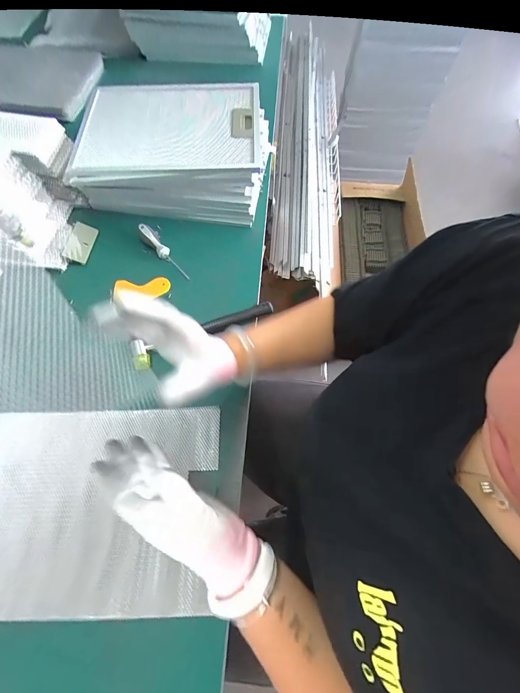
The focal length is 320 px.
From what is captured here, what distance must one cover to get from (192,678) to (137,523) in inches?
10.50

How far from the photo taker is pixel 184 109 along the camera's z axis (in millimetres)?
674

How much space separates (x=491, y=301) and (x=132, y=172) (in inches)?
23.03

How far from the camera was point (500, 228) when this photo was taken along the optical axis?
23.3cm

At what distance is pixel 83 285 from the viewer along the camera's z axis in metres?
0.616

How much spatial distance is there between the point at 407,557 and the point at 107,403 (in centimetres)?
53.6

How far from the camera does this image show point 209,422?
18.76 inches

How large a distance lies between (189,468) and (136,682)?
245 mm

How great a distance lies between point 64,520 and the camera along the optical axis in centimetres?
43.2

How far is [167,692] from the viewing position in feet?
1.247

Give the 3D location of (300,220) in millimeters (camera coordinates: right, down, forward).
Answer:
(131, -408, 1035)

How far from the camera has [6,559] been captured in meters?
0.413

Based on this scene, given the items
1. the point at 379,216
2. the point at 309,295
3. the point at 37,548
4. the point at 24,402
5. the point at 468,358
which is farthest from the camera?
the point at 309,295

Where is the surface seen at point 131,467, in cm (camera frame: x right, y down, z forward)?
(-13.2, 12.4, 32.8)

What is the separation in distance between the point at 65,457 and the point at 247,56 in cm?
105.0

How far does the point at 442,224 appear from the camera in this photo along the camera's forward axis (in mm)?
2002

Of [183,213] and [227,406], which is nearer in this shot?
[227,406]

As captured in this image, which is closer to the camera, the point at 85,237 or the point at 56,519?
the point at 56,519

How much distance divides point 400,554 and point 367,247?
1.058 metres

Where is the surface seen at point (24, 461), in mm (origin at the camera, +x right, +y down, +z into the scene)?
(-340, 166, 463)

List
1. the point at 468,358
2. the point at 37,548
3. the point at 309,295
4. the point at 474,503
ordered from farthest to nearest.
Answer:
1. the point at 309,295
2. the point at 37,548
3. the point at 468,358
4. the point at 474,503

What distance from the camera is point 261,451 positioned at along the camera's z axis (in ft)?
1.996

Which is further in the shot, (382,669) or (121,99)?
(121,99)
